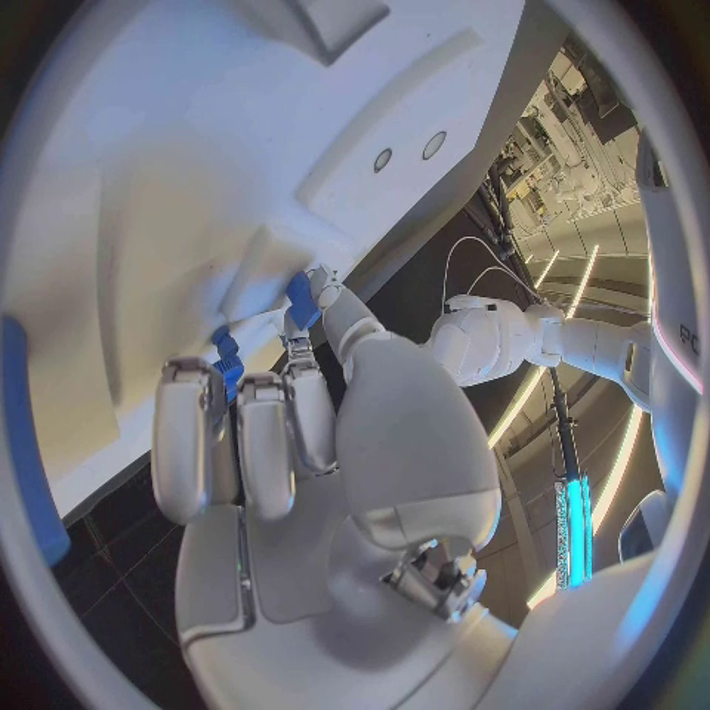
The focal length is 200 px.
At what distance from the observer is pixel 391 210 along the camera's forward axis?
160 millimetres

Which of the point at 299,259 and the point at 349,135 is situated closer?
the point at 349,135

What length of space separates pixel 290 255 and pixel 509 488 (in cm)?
294.2

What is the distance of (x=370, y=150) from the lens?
7.4 cm

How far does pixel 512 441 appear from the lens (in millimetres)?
2601

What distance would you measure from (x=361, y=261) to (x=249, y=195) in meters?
0.193

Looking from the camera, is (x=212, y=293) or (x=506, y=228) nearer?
(x=212, y=293)

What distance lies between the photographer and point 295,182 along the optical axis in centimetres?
7.1

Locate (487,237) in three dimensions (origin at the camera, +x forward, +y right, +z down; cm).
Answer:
(53.3, 47.0, -31.8)

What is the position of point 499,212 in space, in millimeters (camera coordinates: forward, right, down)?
(485, 502, -380)

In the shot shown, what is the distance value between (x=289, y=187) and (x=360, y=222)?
77 millimetres

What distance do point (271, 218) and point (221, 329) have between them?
70 millimetres

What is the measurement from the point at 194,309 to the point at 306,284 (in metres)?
0.065

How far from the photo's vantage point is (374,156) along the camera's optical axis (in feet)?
0.259

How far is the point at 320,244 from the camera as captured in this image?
12.4 centimetres

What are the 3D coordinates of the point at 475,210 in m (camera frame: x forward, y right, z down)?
(0.525, 0.429, -0.389)

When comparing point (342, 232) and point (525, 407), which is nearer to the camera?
point (342, 232)

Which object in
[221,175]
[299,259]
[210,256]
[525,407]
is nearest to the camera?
[221,175]

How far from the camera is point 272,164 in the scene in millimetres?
56

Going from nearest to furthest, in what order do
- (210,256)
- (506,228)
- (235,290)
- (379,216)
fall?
1. (210,256)
2. (235,290)
3. (379,216)
4. (506,228)

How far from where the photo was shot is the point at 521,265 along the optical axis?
52.1cm

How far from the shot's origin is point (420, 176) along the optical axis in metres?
0.134

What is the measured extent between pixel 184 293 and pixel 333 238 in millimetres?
100
